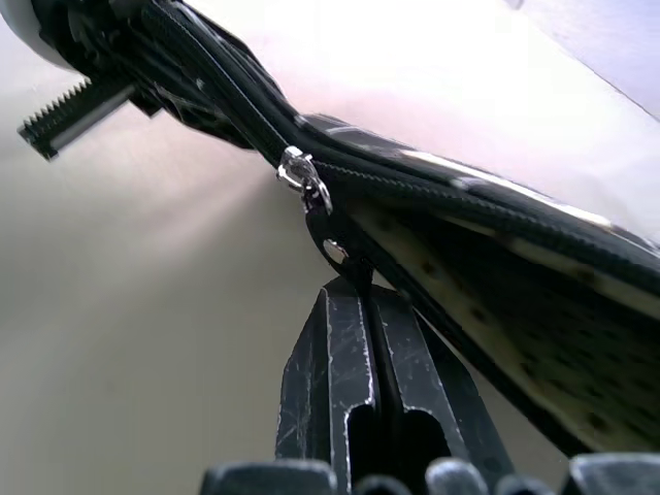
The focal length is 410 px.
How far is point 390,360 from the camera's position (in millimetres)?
65

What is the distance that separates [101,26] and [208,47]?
61 millimetres

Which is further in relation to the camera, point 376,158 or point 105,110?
point 105,110

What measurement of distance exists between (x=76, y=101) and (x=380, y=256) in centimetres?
12.6

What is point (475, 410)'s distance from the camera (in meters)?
0.062

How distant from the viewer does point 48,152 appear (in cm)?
13.9

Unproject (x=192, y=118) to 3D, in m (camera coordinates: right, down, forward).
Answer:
(-0.043, -0.041, 0.130)

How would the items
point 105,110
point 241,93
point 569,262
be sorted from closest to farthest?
point 569,262
point 241,93
point 105,110

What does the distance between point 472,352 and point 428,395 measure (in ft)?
0.068

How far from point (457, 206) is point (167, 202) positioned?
0.144 metres

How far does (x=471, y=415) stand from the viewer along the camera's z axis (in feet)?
0.199

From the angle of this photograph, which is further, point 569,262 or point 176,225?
point 176,225

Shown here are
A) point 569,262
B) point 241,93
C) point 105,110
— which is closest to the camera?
point 569,262

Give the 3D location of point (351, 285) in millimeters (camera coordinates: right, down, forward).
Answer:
(6, 8, 89)

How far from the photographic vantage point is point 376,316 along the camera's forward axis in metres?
0.076

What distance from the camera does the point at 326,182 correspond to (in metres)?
0.087

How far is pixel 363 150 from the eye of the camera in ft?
0.279

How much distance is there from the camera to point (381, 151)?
3.37 inches

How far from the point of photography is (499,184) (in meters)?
0.074

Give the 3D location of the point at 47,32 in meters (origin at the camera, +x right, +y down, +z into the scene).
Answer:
(-0.095, -0.074, 0.138)

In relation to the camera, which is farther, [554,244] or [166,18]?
[166,18]

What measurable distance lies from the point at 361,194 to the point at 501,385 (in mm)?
45
